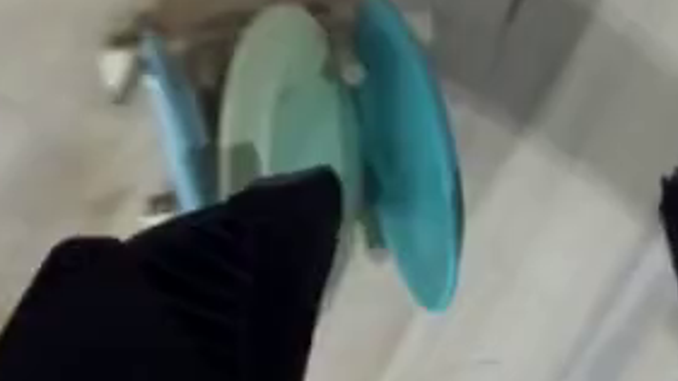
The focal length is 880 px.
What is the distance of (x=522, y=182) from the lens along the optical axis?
15.61 inches

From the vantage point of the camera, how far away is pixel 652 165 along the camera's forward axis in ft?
1.306

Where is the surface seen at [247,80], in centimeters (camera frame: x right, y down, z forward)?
(-2.8, -3.4, 28.1)

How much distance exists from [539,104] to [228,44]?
0.135 metres

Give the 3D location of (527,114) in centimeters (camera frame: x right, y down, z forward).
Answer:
(8.3, -3.4, 38.4)

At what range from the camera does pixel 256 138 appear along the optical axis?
0.896 feet

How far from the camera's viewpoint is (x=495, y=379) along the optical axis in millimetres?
434

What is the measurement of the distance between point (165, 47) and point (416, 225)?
0.399 feet

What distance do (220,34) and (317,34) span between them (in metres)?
0.072

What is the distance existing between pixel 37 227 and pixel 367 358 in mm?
153

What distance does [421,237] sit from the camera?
30.5cm

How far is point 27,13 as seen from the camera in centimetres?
35.6

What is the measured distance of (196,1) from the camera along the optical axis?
1.175 ft

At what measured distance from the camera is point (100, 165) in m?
0.381

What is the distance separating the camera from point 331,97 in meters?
0.299

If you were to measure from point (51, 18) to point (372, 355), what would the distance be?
7.93 inches

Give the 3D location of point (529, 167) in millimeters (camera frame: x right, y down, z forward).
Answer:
(86, -10, 394)

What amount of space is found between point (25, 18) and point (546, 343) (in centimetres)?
27.0
